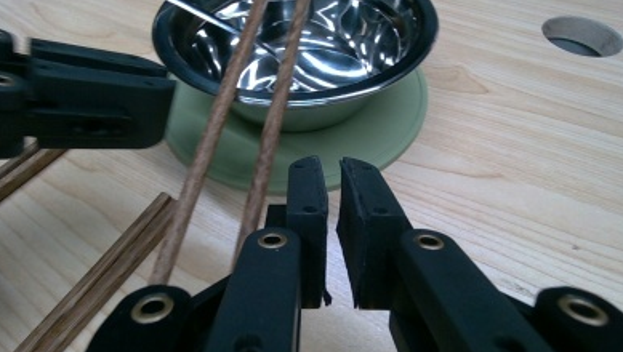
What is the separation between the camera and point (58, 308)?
0.435 ft

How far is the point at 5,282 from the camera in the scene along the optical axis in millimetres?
144

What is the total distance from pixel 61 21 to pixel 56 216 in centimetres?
18.9

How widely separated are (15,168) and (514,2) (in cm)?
35.1

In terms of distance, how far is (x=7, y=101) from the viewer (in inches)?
3.16

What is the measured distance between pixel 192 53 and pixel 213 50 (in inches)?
0.67

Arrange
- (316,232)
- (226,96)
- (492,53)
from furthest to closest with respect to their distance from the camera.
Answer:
(492,53) → (226,96) → (316,232)

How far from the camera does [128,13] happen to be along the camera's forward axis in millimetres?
271

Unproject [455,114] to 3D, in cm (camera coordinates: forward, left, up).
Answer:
(20.0, -8.2, 3.5)

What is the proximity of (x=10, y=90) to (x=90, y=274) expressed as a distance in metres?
0.09

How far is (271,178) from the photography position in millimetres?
170

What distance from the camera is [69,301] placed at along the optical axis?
0.13 meters

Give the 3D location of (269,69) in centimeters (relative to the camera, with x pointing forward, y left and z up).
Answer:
(20.3, 2.4, 6.2)

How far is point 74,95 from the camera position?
9.5cm

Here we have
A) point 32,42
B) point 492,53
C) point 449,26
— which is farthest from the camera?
point 449,26

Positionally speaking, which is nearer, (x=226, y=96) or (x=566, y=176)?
(x=226, y=96)

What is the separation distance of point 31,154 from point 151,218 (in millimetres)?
86

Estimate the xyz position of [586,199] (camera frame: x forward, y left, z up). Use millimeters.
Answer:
(167, -130, -11)

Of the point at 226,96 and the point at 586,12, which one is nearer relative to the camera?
the point at 226,96

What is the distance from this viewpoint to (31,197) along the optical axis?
0.17 m

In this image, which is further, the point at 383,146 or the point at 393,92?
the point at 393,92

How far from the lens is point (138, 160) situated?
0.18 meters

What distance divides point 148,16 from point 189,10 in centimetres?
11.7
